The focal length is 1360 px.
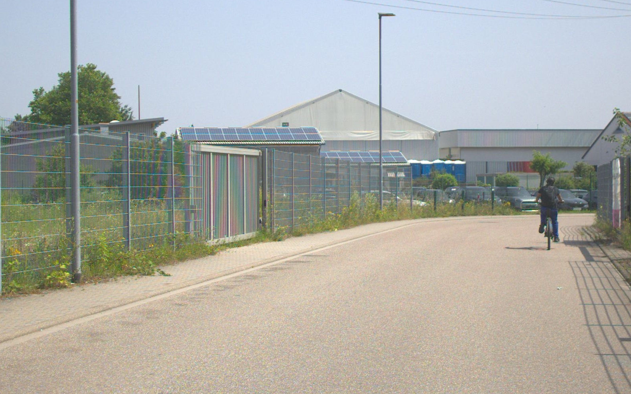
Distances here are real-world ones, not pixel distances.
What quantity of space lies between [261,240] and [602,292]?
1213cm

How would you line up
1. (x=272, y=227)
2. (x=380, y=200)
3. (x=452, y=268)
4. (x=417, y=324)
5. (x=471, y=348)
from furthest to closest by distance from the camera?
(x=380, y=200)
(x=272, y=227)
(x=452, y=268)
(x=417, y=324)
(x=471, y=348)

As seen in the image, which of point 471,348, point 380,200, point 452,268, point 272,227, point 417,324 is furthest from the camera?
point 380,200

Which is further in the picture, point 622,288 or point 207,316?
point 622,288

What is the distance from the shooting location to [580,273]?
73.2ft

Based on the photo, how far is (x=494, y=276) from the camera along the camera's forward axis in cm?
2129

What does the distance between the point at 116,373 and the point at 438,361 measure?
2.72m

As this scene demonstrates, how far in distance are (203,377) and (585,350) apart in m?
3.91

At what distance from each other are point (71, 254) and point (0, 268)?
1.43 metres

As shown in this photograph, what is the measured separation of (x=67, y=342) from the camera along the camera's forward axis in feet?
40.2

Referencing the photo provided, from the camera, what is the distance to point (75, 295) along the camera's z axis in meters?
16.3

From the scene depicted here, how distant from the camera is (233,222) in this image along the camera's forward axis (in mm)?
28055

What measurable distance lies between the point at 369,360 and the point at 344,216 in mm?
28010

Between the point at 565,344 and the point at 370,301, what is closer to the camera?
the point at 565,344

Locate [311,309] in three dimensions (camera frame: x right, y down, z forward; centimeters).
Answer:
(-5, 127, 1553)

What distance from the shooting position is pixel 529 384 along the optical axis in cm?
1032

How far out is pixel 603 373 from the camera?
10795mm

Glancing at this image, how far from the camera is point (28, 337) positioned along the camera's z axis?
12437mm

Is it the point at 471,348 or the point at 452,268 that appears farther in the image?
the point at 452,268

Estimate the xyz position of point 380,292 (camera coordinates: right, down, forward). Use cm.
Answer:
(85, 125, 1799)

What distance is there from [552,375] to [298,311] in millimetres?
4988

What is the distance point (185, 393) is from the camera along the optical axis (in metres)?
9.49

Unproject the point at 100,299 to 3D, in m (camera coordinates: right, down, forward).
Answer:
(-2.52, 1.19, 15.94)
